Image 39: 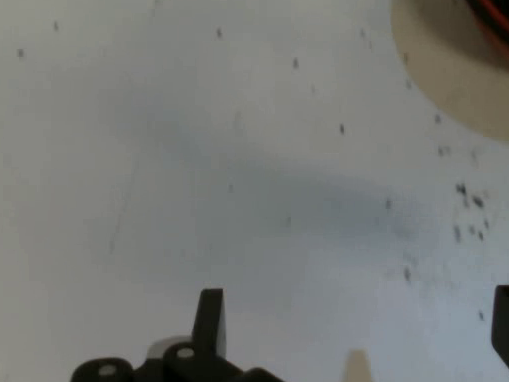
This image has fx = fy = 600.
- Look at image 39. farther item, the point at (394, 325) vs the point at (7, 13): The point at (7, 13).
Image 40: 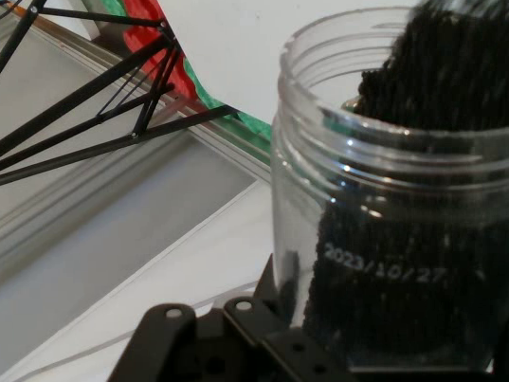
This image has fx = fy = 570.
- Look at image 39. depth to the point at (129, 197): 327 mm.
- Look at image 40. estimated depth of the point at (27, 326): 904 mm.
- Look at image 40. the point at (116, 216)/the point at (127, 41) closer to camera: The point at (116, 216).
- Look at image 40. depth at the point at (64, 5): 1237 mm.
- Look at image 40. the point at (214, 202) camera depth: 974 mm.
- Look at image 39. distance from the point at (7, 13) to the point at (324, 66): 195 mm.
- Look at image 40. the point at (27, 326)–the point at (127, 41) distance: 610 mm.
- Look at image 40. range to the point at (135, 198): 1063 mm.
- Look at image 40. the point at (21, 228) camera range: 1059 mm.
